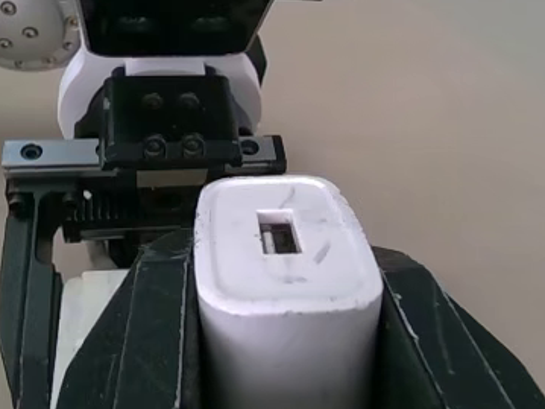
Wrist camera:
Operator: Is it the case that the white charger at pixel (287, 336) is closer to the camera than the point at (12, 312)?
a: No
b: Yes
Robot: b
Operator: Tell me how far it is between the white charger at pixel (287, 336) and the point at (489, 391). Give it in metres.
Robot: 0.021 m.
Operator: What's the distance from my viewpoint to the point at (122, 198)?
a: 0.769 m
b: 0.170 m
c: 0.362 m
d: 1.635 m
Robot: b
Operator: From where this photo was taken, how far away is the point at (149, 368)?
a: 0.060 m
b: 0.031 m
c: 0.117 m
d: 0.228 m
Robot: a
